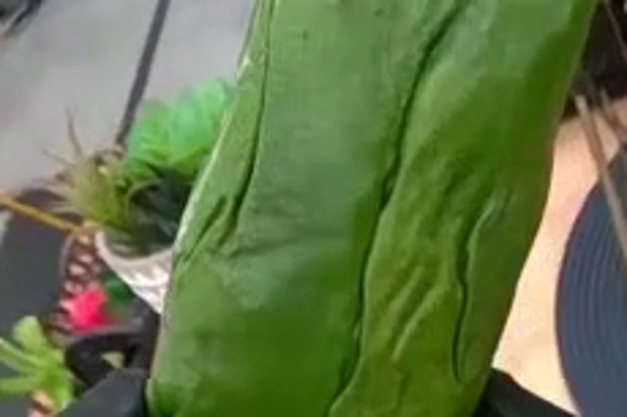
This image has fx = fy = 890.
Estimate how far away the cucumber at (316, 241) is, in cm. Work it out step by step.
Real size ≈ 3.5 cm
Edge pixels: (191, 202), (508, 301)
Size in the image = √((508 − 191)² + (301 − 202)²) = 332 px
Depth = focal length × real size / size in the image = 890 × 3.5 / 332 = 9.4 cm
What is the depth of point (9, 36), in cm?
452.0
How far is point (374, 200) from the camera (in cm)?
8.8
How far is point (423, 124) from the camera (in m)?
0.086
